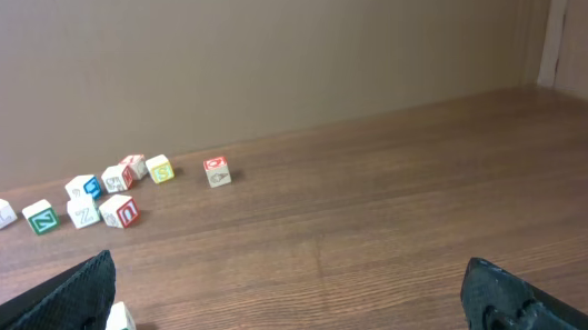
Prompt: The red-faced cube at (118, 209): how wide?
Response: approx. 43 mm

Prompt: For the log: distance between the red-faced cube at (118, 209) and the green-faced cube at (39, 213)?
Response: approx. 117 mm

